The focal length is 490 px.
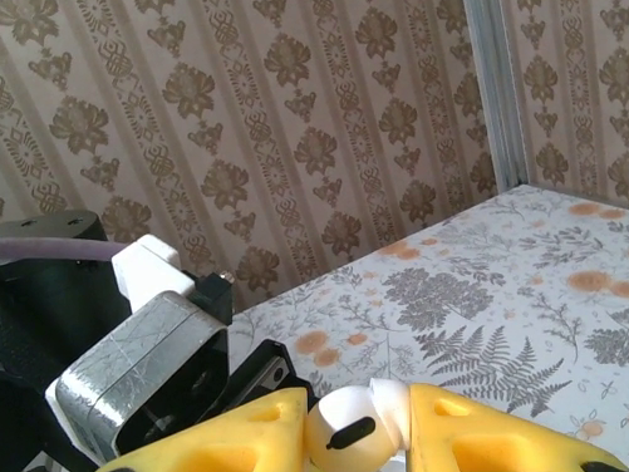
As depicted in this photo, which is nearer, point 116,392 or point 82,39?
point 116,392

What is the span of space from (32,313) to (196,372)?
0.275 feet

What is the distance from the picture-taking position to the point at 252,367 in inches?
8.20

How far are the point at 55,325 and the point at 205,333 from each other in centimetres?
8.5

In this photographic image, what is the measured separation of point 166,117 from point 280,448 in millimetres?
645

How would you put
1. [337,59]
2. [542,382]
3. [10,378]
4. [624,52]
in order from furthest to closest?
[337,59], [624,52], [542,382], [10,378]

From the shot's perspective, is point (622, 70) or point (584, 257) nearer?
point (584, 257)

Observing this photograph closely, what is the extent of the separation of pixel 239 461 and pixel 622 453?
34.3 cm

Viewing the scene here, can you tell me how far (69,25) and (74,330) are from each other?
533mm

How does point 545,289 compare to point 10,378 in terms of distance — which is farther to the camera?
point 545,289

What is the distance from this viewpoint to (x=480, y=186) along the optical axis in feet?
2.752

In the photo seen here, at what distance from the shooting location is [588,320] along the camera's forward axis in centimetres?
43.9

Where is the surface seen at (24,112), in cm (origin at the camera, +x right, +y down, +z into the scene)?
(-34.8, -14.9, 60.8)

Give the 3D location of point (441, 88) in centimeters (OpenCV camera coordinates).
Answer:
(20.4, -23.7, 76.9)

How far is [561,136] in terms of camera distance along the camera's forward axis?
2.349 feet

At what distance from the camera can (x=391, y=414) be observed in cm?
8.3

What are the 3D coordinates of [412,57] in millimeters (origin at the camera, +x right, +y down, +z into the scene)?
(151, -276, 740)

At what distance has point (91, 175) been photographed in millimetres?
648

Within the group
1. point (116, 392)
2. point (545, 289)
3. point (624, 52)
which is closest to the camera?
point (116, 392)

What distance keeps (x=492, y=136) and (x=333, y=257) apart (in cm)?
34.3

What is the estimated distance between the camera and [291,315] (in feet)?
2.050

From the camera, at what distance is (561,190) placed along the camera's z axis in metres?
0.761

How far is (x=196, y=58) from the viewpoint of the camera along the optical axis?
64.9 centimetres
